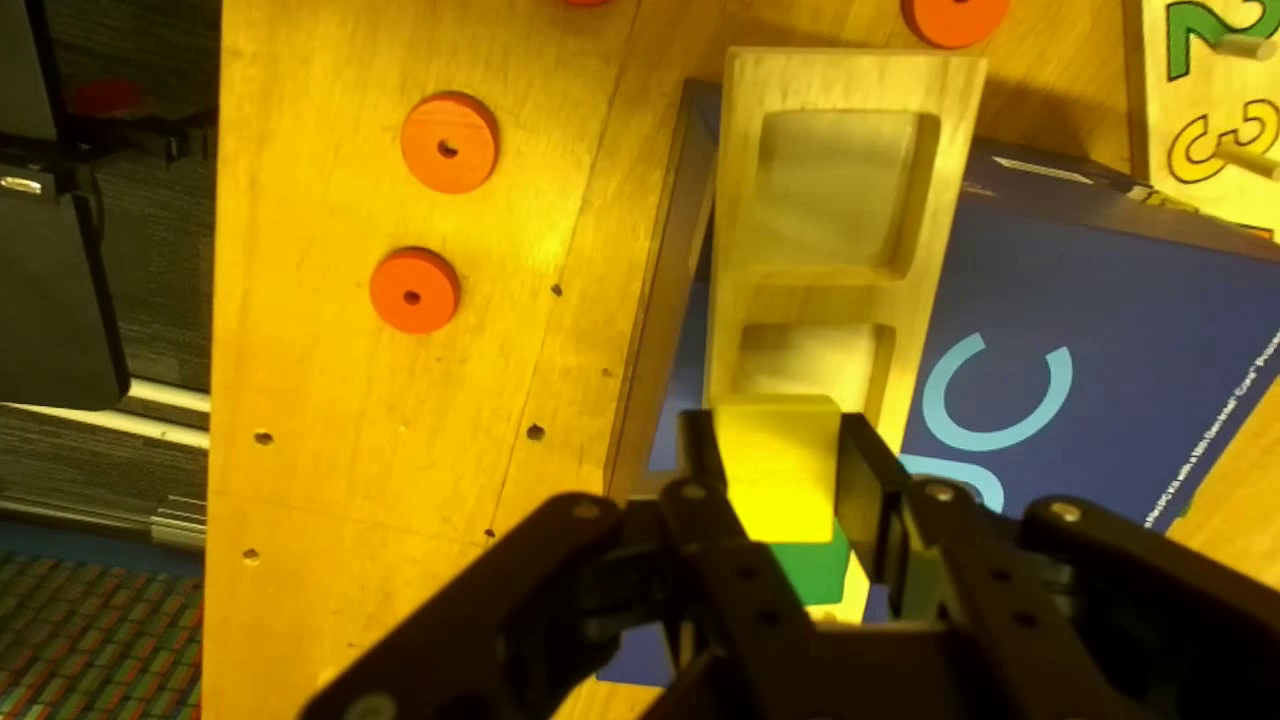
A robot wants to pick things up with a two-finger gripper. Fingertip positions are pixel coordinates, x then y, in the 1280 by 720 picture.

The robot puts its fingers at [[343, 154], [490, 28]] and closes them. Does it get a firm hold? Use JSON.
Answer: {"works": false, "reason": "slips"}

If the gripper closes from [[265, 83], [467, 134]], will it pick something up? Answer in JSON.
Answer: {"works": false, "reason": "finger_hits_object"}

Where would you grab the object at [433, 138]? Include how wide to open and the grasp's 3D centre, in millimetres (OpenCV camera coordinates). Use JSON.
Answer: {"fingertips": [[389, 85], [511, 194]], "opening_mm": 60, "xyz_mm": [-76, -88, 291]}

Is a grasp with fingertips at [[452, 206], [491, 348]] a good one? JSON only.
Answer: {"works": false, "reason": "slips"}

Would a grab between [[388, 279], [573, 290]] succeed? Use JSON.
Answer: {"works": false, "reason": "finger_hits_object"}

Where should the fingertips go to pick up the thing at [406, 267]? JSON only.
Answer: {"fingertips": [[353, 252], [476, 323]]}

